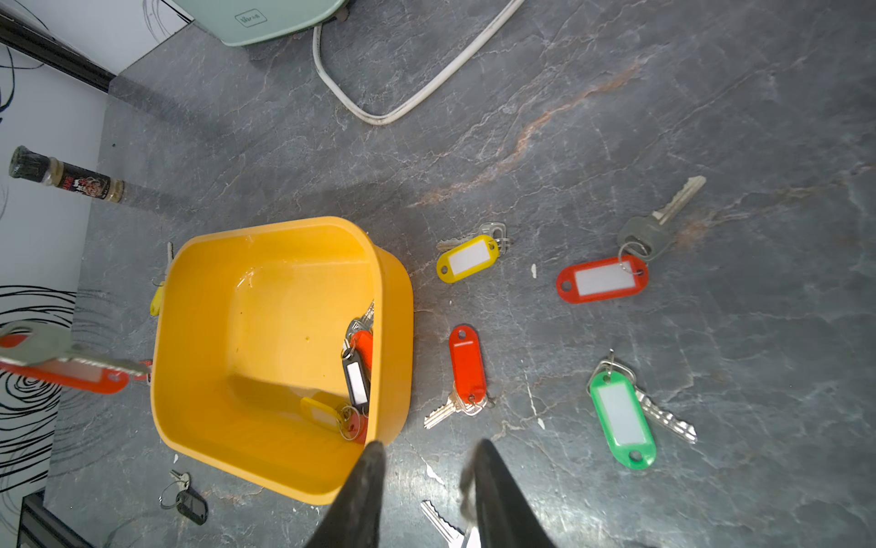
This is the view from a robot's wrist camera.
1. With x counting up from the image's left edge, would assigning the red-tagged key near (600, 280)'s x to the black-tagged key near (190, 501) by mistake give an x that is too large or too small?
too large
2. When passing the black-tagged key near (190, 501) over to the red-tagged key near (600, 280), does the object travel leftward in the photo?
no
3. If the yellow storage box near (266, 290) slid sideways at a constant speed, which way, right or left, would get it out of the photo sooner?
left
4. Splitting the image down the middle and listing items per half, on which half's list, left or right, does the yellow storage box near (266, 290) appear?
left
